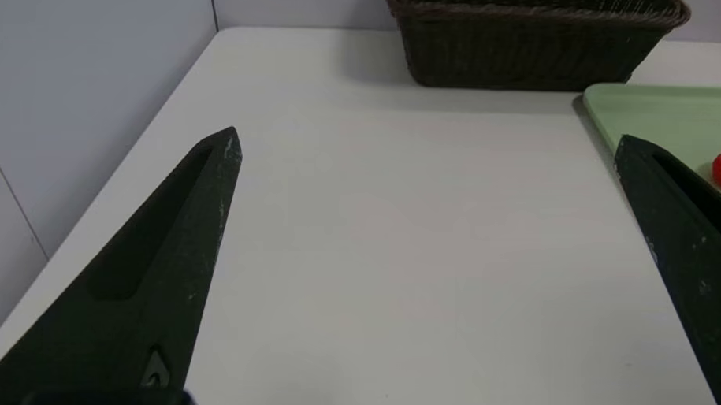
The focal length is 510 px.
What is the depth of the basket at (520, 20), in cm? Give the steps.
Physical size ~ 26.1 cm
Edge pixels: (393, 16), (678, 25)
Apparent size = sqrt((678 - 393)**2 + (25 - 16)**2) = 285 px
Distance = focal length * physical size / apparent size = 510 * 26.1 / 285 = 46.7 cm
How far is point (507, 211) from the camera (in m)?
0.387
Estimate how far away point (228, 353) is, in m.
0.284
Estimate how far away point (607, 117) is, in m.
0.503
